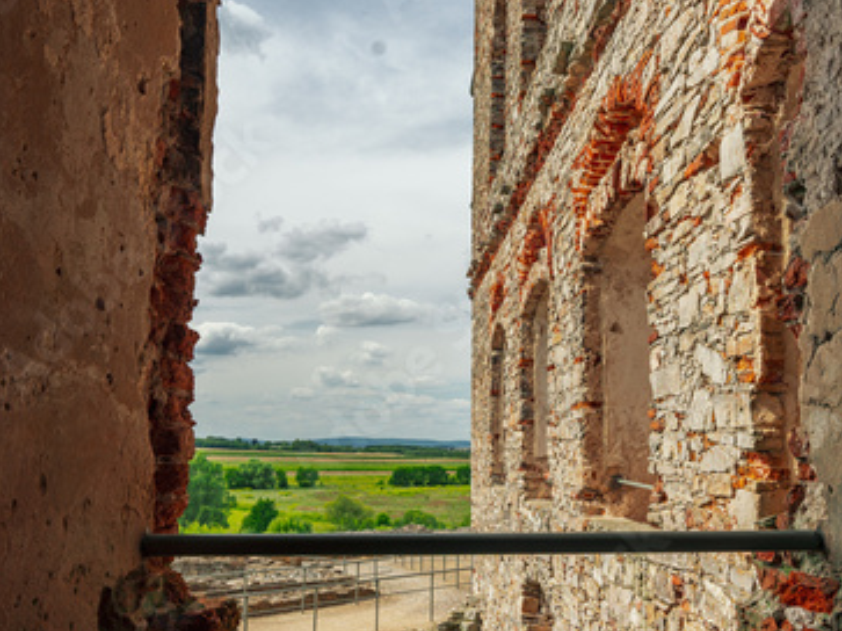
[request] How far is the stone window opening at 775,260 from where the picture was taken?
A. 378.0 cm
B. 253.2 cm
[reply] A
